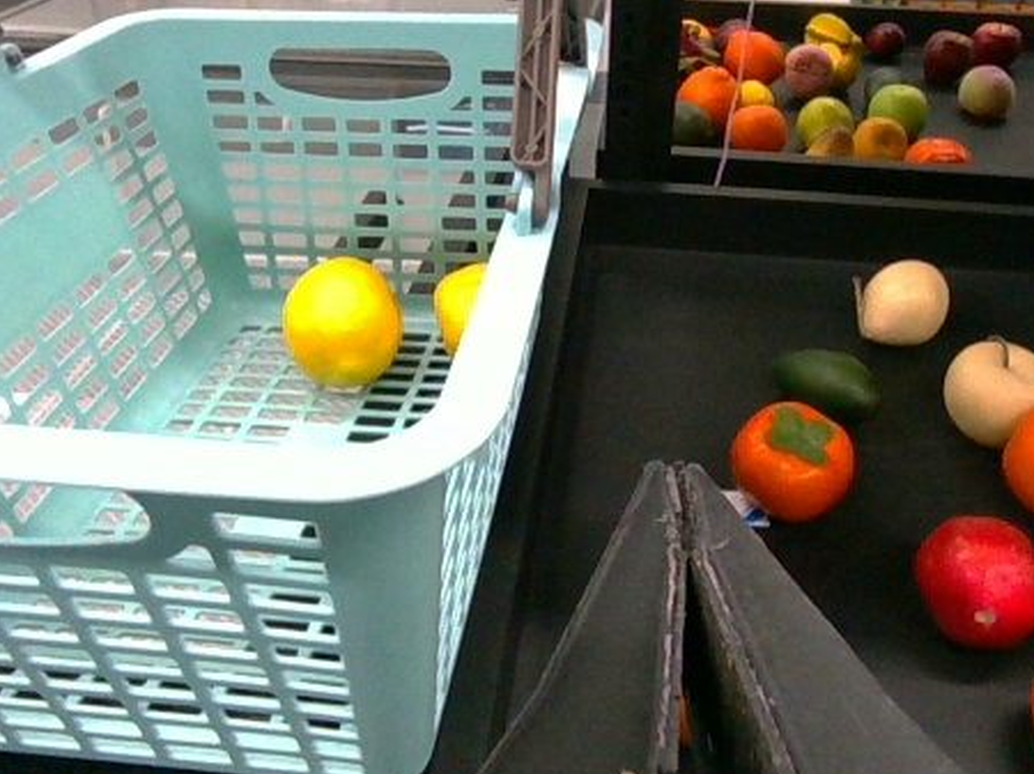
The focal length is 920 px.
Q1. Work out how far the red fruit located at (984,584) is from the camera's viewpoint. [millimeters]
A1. Approximately 532 mm

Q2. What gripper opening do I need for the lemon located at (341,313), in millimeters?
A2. Approximately 68 mm

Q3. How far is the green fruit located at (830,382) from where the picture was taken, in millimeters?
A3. Approximately 724 mm

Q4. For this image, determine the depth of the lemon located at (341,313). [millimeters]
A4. Approximately 496 mm

